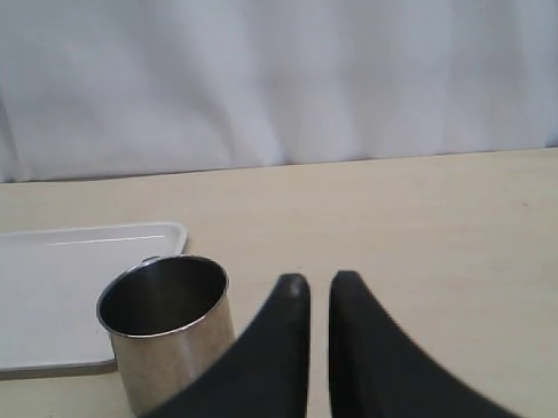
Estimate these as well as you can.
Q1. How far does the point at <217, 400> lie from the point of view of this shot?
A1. Roughly 6.9 cm.

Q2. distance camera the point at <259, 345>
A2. Roughly 8.6 cm.

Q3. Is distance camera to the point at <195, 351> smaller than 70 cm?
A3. Yes.

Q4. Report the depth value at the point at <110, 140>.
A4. Roughly 72.5 cm.

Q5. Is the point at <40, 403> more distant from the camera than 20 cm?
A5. Yes.

